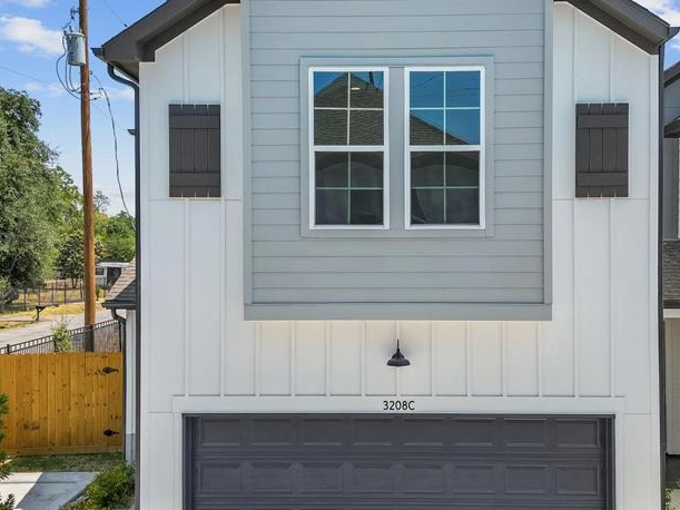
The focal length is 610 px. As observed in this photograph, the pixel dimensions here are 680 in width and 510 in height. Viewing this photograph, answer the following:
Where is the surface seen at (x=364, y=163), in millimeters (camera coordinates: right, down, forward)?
(269, -957, 6363)

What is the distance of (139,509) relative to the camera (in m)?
6.69

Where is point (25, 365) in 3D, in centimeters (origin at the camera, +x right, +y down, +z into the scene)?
(-587, 207, 1192)

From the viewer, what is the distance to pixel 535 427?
645 centimetres

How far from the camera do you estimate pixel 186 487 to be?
21.9 ft

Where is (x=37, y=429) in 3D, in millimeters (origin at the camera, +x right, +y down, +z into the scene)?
(-5628, 3257, 11893)

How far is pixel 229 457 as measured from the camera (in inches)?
265

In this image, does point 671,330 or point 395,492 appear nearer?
point 395,492

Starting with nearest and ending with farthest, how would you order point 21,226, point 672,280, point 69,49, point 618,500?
1. point 618,500
2. point 672,280
3. point 69,49
4. point 21,226

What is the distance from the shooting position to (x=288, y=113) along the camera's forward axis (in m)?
6.35

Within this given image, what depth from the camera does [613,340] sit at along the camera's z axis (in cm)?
625

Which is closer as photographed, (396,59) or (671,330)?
(396,59)

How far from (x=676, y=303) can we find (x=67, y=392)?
10733 millimetres

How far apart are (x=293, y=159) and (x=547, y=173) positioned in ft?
8.56

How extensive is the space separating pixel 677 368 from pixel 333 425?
7013mm

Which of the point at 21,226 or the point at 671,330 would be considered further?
the point at 21,226

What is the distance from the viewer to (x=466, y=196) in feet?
20.5

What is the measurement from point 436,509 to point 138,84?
5607 mm

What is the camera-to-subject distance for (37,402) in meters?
11.9

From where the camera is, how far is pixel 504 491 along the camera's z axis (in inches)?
257

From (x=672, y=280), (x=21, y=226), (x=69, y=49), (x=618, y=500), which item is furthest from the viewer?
(x=21, y=226)

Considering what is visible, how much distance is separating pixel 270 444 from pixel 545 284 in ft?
11.1

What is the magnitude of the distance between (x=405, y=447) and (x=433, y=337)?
1246mm
